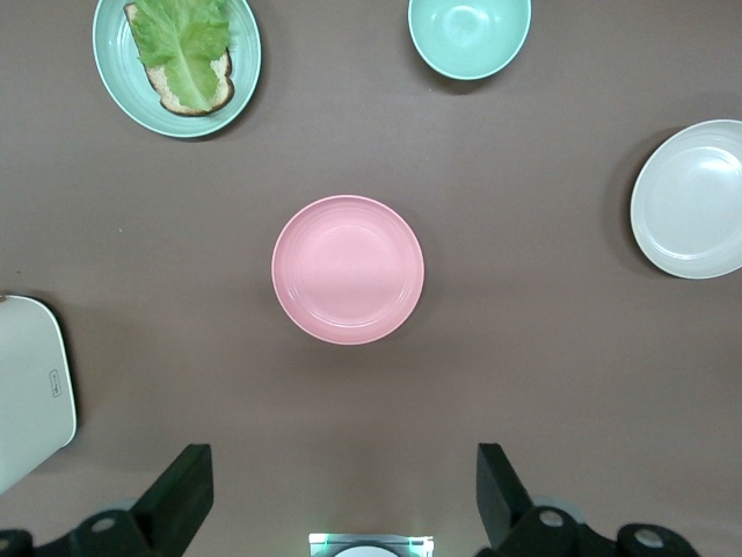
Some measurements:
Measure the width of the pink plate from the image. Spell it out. twenty centimetres
